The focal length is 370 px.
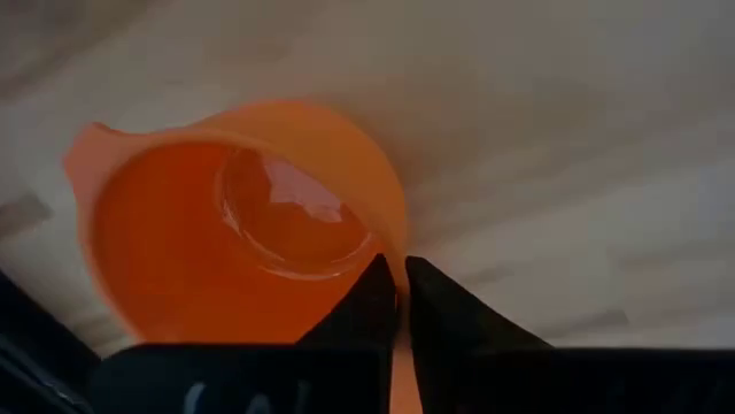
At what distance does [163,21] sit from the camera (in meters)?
0.111

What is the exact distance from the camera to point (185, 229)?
5.12 inches

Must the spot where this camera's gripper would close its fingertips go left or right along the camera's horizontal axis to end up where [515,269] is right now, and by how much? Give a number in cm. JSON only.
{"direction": "right", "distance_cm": 4.7}

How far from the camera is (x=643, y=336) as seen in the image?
0.517 feet

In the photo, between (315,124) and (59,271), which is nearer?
(315,124)

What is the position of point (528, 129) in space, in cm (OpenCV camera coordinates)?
(5.1, -2.6, 11.8)

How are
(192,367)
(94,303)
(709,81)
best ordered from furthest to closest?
(94,303)
(709,81)
(192,367)

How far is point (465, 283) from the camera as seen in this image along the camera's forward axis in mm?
151

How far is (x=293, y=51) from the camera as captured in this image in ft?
0.368

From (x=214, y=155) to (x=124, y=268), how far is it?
0.045 metres

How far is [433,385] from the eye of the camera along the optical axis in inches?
3.00

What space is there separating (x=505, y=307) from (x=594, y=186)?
0.198 ft

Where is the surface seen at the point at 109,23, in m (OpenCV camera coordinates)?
(-0.079, -0.057, 0.112)

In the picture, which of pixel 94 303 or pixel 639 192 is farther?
pixel 94 303

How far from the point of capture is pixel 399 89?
0.115 meters

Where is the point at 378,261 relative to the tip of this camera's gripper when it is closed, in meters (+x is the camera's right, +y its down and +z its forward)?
(-0.008, -0.005, -0.010)

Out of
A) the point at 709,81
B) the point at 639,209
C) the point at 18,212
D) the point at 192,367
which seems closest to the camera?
the point at 192,367

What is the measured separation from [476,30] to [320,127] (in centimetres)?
5.3

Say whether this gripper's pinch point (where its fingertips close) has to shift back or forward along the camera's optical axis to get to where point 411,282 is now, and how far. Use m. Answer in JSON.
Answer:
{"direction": "back", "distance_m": 0.019}

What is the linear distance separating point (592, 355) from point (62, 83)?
0.162 meters

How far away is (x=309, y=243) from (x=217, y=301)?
39mm

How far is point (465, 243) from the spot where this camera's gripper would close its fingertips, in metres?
0.042

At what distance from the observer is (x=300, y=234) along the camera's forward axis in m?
0.143

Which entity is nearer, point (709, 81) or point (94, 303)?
point (709, 81)

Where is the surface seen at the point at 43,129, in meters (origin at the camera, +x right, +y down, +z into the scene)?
(-0.117, -0.029, 0.131)

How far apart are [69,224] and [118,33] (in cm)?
8.6

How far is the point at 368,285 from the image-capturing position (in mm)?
83
